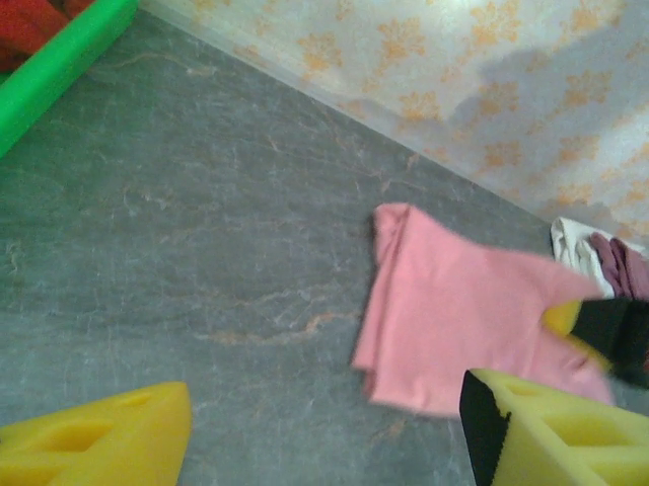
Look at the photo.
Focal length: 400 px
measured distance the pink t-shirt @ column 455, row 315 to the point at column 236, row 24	15.6 inches
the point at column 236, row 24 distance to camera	17.7 inches
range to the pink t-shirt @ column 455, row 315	15.1 inches
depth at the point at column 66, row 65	9.8 inches
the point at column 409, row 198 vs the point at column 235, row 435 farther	The point at column 409, row 198
